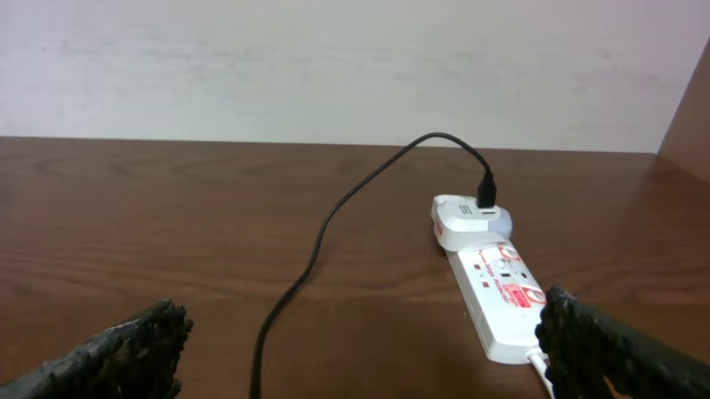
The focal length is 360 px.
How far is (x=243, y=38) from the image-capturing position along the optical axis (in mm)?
535

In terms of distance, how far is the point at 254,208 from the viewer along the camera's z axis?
446mm

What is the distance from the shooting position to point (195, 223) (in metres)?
0.416

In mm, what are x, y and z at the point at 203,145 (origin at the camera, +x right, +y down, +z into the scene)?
(-248, -87, 602)

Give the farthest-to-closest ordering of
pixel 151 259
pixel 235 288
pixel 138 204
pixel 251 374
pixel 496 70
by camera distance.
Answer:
1. pixel 496 70
2. pixel 138 204
3. pixel 151 259
4. pixel 235 288
5. pixel 251 374

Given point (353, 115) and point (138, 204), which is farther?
point (353, 115)

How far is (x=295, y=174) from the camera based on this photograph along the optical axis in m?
0.525

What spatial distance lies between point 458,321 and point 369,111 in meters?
0.388

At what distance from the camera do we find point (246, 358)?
0.887ft

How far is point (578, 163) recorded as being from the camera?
597mm

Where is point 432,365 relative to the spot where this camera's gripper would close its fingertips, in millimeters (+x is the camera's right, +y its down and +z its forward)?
(61, 92, 176)

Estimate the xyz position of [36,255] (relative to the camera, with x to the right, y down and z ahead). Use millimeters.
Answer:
(-317, 58, 358)

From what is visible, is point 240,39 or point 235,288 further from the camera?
point 240,39

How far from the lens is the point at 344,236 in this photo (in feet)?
1.325

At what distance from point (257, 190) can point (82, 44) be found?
35.4 centimetres

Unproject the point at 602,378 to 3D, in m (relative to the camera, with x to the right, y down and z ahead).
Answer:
(0.051, 0.037, 0.072)

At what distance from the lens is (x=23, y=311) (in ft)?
0.982

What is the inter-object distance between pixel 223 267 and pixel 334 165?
0.832ft

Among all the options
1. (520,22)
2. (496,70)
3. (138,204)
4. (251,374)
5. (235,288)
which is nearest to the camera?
(251,374)

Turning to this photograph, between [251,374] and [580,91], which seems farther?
[580,91]

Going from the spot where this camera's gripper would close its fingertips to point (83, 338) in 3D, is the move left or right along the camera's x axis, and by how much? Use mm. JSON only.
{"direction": "left", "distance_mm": 210}

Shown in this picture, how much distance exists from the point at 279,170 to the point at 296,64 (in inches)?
6.60

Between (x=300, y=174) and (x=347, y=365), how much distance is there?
0.311 m

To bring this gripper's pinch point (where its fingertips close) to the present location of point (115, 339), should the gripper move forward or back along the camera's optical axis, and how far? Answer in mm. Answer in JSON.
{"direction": "back", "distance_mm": 22}

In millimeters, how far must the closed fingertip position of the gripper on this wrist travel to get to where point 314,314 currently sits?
226

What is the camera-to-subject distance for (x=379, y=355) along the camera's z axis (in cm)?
27.7

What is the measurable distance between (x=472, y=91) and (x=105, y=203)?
1.809 feet
